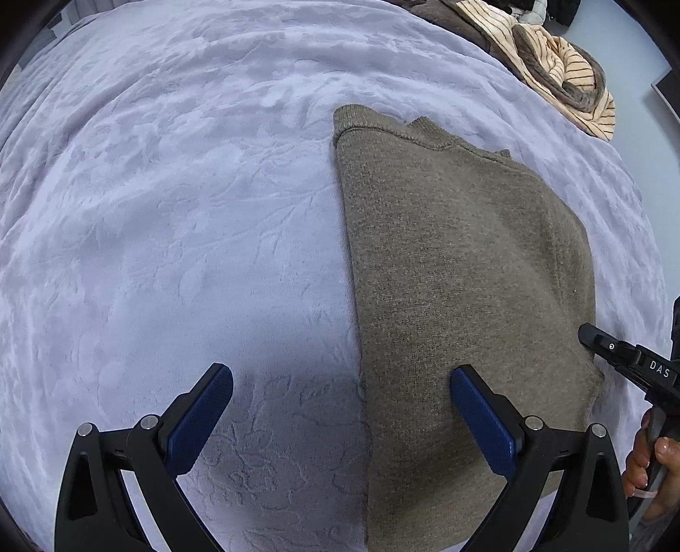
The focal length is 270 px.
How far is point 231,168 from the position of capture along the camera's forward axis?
169 mm

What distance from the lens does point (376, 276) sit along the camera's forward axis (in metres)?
0.13

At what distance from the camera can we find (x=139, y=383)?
0.409ft

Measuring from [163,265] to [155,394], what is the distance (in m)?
0.08

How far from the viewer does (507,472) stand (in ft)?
0.16

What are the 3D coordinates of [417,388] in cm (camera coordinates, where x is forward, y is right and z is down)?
(10.8, 3.5, 5.0)

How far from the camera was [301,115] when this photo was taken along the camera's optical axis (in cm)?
18.4

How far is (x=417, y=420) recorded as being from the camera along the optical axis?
0.10 metres

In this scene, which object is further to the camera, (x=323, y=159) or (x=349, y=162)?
(x=323, y=159)

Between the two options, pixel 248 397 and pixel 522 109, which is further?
pixel 522 109

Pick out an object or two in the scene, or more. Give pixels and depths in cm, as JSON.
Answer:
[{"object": "olive-brown knitted sweater", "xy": [459, 276], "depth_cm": 12.4}, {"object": "lilac bedspread", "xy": [166, 210], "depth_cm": 15.6}]

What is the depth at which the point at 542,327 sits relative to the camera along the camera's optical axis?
130mm

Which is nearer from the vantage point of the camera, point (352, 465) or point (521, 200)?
point (352, 465)

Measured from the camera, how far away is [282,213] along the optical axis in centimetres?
16.5

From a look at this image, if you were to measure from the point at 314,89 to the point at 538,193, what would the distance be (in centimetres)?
20.4

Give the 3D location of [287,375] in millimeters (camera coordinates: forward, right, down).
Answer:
(139, -29, 55)

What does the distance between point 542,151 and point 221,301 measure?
0.34 metres

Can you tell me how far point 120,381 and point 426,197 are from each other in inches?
8.88
